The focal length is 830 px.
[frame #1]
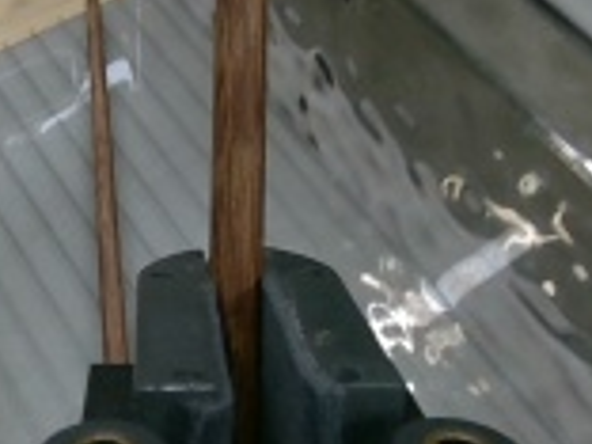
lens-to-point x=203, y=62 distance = 10.4 inches.
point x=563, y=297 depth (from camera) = 7.5 inches.
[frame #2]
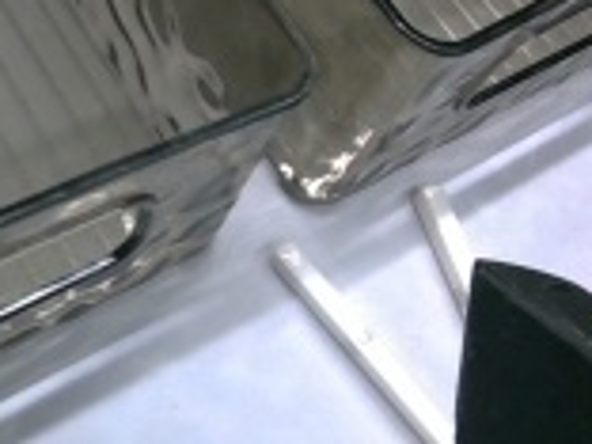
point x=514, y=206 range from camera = 10.2 inches.
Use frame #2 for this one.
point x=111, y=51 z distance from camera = 9.0 inches.
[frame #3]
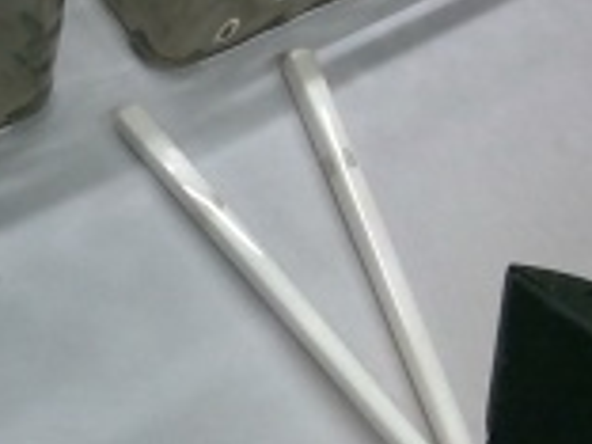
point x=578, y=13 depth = 10.5 inches.
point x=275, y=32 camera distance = 8.9 inches.
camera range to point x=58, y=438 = 6.5 inches.
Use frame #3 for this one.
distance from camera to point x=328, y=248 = 8.1 inches.
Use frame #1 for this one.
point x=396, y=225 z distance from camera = 9.2 inches.
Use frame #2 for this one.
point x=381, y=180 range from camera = 9.8 inches.
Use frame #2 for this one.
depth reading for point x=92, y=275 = 7.0 inches.
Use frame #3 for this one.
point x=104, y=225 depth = 7.3 inches.
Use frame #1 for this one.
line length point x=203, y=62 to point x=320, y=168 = 2.1 inches.
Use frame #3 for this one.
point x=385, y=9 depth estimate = 9.5 inches.
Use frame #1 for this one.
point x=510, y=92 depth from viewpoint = 6.9 inches.
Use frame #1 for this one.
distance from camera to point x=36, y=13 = 10.3 inches.
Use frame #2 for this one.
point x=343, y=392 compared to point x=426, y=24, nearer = Point x=343, y=392.
